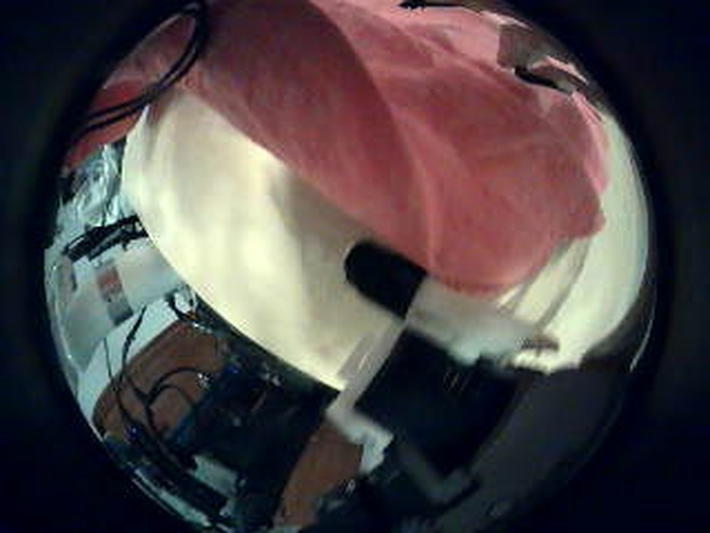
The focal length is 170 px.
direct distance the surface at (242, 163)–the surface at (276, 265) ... 6.5cm
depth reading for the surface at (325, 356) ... 12.1cm
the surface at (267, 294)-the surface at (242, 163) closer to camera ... the surface at (242, 163)
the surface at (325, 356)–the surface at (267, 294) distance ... 6.5cm
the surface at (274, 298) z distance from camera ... 11.0cm
